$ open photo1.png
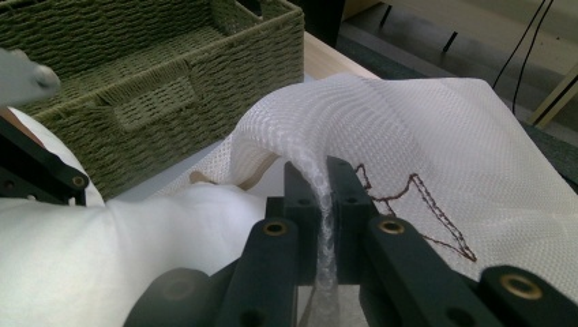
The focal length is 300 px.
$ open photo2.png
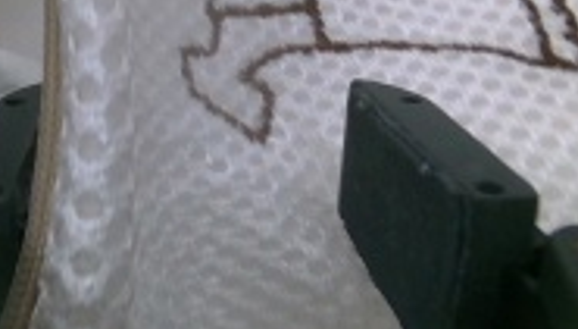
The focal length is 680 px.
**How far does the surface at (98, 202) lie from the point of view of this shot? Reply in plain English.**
I'd estimate 71 millimetres.

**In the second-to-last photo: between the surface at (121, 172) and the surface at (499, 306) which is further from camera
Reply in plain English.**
The surface at (121, 172).

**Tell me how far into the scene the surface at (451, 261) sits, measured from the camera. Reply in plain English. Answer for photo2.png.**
About 83 millimetres.

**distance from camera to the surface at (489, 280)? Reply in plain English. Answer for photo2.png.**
The surface at (489, 280) sits about 84 millimetres away.

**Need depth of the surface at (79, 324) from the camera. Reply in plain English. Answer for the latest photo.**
It's roughly 70 millimetres from the lens.

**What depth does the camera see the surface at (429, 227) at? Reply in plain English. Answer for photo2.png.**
Close to 88 millimetres.

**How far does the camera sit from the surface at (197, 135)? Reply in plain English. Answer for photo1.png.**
The camera is 350 millimetres from the surface at (197, 135).

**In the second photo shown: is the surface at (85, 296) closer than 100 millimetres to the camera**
Yes

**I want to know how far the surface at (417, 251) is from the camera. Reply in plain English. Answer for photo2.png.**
The camera is 91 millimetres from the surface at (417, 251).

